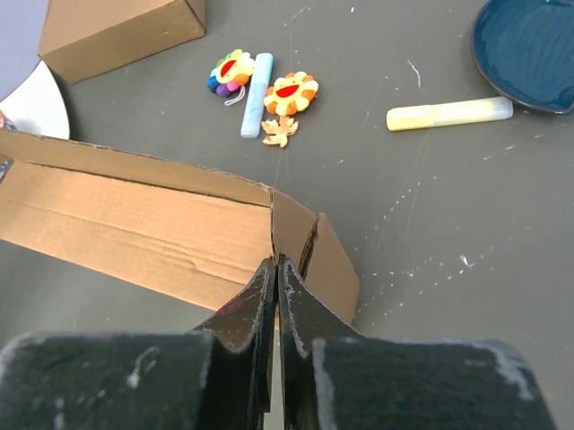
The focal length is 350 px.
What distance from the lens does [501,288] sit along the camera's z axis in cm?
30.2

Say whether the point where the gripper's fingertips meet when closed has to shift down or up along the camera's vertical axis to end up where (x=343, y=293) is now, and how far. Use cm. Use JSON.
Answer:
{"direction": "down", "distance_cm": 4.1}

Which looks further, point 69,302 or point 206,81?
point 206,81

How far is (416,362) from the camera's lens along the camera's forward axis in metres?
0.032

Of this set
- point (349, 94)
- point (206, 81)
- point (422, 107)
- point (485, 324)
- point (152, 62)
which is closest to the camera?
point (485, 324)

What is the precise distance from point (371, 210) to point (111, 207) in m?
0.240

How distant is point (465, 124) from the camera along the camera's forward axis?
14.08 inches

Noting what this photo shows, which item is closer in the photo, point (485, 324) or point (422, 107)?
point (485, 324)

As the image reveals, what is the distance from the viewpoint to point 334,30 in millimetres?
453

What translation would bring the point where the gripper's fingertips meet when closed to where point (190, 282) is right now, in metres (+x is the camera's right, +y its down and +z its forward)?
(-0.050, 0.016, 0.045)

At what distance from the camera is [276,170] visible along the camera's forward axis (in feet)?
1.346

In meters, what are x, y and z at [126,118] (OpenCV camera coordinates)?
(-0.238, -0.148, 0.520)

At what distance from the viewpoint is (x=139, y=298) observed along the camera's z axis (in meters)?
0.412

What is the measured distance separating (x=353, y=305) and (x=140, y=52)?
49.7cm

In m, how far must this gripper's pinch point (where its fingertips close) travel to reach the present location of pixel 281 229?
0.020

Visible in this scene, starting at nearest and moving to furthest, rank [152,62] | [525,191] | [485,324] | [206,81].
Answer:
1. [485,324]
2. [525,191]
3. [206,81]
4. [152,62]

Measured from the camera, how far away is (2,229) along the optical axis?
24.8 centimetres

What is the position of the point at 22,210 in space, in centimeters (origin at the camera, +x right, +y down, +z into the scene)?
(-18.9, -0.6, 24.9)

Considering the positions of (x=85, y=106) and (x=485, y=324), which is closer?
(x=485, y=324)

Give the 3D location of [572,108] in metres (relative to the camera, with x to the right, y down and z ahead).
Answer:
(0.249, -0.095, 0.303)

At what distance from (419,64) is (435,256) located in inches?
8.81

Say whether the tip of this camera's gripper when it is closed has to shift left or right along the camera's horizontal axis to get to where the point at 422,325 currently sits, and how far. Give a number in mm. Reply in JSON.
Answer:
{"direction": "right", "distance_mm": 125}

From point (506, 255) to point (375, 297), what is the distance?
121 millimetres

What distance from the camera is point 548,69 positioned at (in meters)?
0.338

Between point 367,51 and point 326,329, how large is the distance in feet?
1.396

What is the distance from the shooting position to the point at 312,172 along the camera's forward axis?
0.395 meters

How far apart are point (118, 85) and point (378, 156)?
42.9 cm
